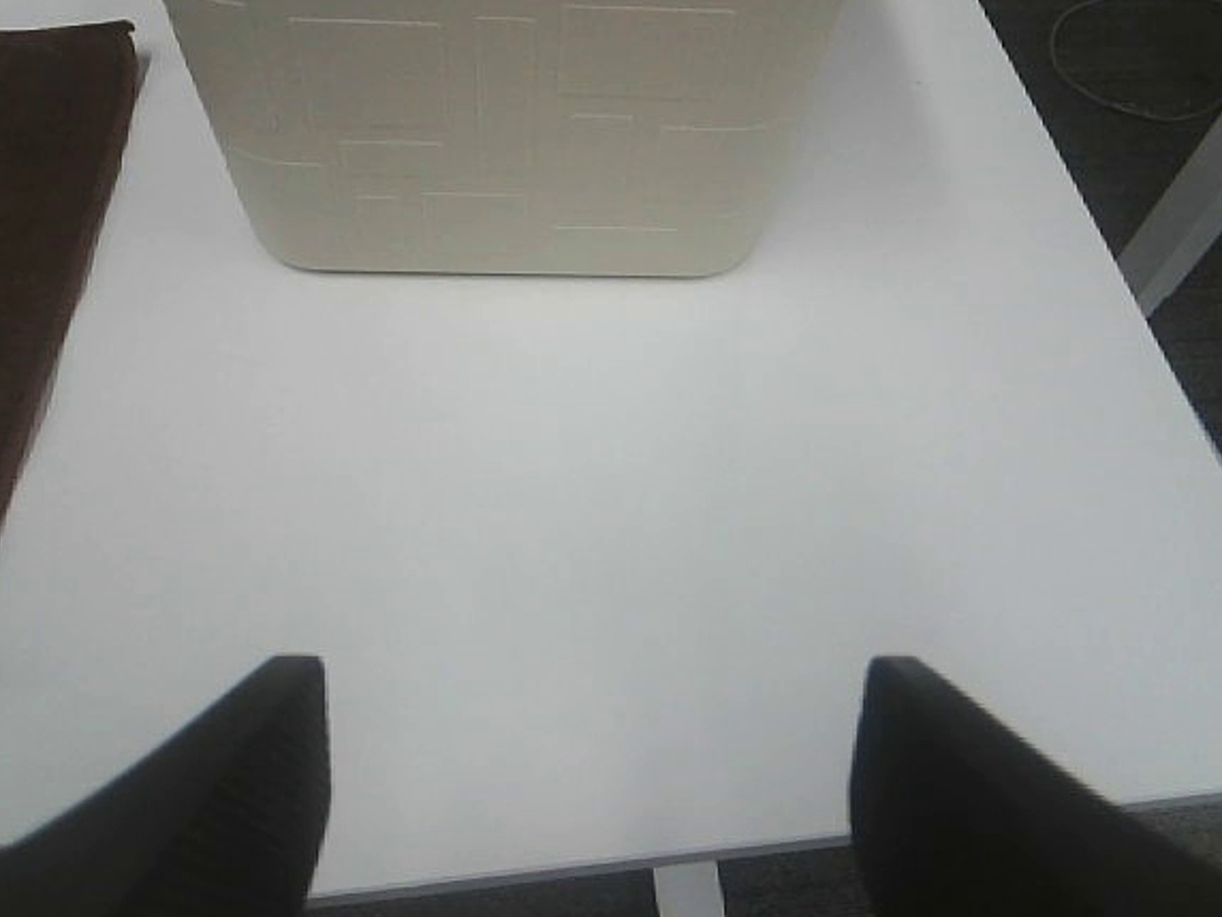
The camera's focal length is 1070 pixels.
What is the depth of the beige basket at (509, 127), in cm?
37.6
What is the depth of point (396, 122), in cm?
37.4
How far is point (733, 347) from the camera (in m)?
0.447
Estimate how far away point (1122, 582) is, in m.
0.398
